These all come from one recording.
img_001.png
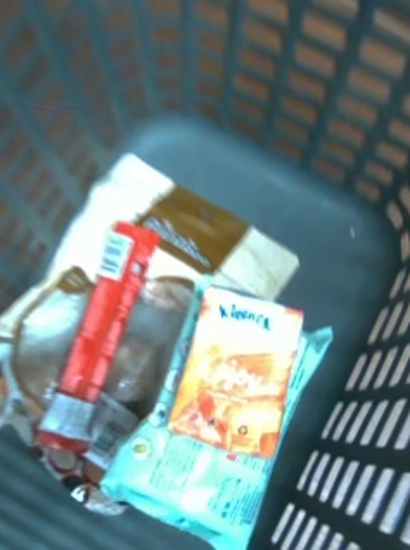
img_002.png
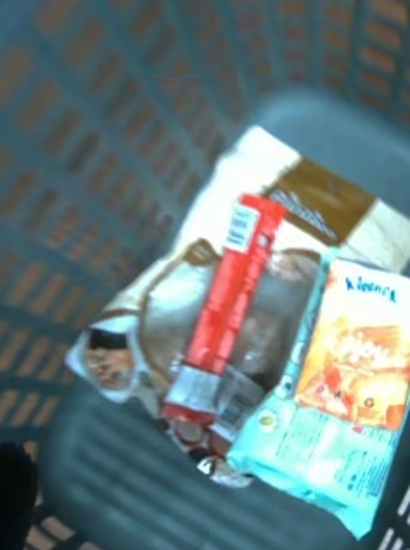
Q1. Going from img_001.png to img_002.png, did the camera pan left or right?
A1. Left.

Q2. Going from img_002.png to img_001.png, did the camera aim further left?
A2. No.

